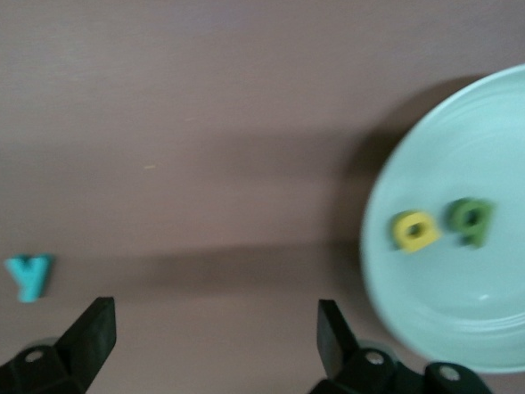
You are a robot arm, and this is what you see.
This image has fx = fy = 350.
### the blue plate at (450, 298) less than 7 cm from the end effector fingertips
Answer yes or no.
No

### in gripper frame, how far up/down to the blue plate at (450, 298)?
3.0 cm down

